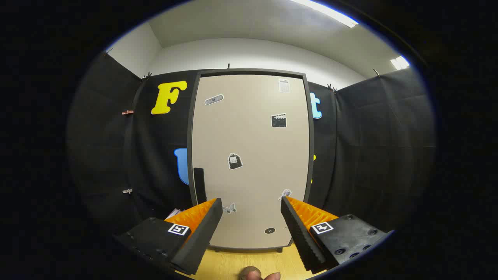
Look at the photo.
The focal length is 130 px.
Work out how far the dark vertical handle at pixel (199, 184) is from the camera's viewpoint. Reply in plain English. Seen from the camera, the dark vertical handle at pixel (199, 184) lies at a depth of 0.352 metres.
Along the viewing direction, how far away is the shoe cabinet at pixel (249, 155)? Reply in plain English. The distance from the camera to the shoe cabinet at pixel (249, 155) is 0.355 metres.
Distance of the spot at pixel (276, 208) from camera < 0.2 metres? Nope
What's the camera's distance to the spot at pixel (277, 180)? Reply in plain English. In camera coordinates, the spot at pixel (277, 180) has a depth of 0.356 metres.
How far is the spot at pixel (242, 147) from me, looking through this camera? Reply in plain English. From the viewpoint of this photo, the spot at pixel (242, 147) is 0.355 metres away.
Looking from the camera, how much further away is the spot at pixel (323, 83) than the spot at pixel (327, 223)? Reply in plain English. From the camera, the spot at pixel (323, 83) is more distant than the spot at pixel (327, 223) by 1.028 metres.
